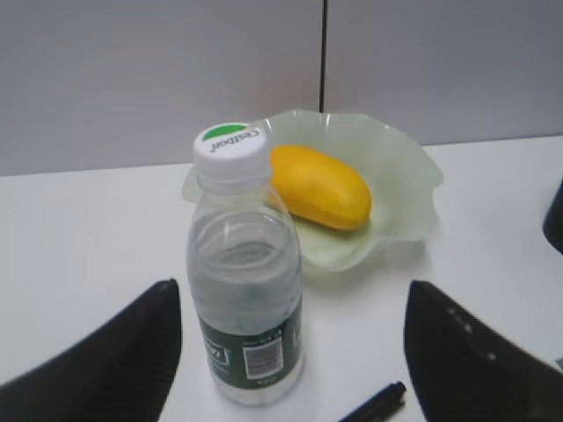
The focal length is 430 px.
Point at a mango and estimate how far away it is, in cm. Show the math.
Position in the image: (321, 189)
Opposite edges: (307, 219), (329, 156)
Apparent size = sqrt((329 - 307)^2 + (219 - 156)^2) = 67 px
Actual size: about 5.9 cm
Distance = focal length * actual size / apparent size = 430 * 5.9 / 67 = 37.9 cm
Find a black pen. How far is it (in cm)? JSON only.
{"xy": [388, 400], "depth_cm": 25.6}
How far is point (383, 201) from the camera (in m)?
0.391
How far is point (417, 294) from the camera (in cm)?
10.8
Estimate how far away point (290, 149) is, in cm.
39.4
